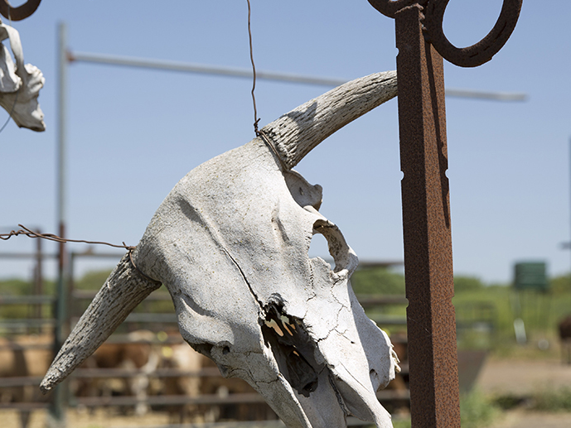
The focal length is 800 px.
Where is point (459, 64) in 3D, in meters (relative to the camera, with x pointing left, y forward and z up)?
(-0.40, 1.82, 0.34)

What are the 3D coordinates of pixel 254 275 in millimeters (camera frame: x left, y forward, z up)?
(74, 1937, -148)

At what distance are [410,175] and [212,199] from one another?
0.52 meters

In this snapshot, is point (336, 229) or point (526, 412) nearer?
point (336, 229)

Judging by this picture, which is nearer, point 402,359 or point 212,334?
point 212,334

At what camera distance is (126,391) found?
33.6ft

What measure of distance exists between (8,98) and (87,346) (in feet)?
3.04

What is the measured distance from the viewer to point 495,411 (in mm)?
9431

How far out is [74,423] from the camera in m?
9.61

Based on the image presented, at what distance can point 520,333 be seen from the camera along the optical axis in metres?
24.5

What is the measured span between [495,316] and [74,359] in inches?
1072

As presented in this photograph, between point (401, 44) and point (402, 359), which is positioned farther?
point (402, 359)

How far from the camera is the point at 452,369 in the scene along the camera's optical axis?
6.06 feet

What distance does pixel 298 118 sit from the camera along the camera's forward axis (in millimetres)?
2100

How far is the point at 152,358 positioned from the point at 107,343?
0.59 meters

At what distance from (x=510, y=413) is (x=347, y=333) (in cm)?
906

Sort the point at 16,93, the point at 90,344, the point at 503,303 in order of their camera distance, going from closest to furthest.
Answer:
the point at 90,344, the point at 16,93, the point at 503,303

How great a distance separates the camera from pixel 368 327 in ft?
6.42

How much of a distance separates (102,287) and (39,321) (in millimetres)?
7445

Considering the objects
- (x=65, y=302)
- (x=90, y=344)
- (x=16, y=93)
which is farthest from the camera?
(x=65, y=302)

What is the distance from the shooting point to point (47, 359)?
10004 millimetres

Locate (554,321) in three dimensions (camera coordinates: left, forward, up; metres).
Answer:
(-9.48, 28.31, -3.80)

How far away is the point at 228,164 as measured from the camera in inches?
82.7
